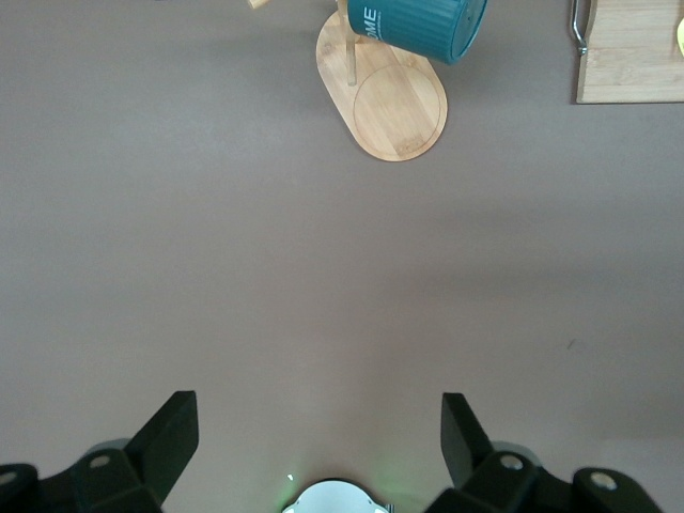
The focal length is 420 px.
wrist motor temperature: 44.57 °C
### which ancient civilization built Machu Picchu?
Machu Picchu was built by the Inca in the 15th century.

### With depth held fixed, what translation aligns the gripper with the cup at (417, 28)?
right: 2.7 inches and up: 9.3 inches

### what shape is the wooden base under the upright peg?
It's an elongated oval with rounded ends.

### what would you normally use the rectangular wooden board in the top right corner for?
It looks like a cutting board, normally used for chopping or serving food.

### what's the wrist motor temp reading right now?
The wrist motor temperature reads 44.57 °C.

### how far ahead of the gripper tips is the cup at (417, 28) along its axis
7.6 inches

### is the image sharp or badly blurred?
Fairly sharp, no bad blur

